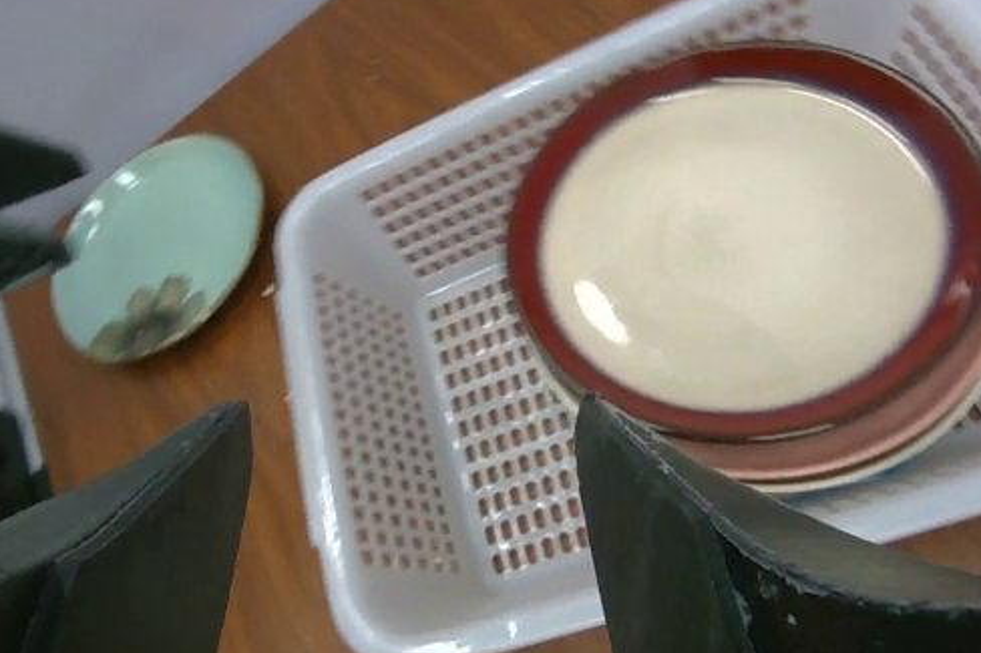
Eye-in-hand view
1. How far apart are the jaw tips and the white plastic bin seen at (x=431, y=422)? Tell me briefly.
Around 12.3 inches to the white plastic bin.
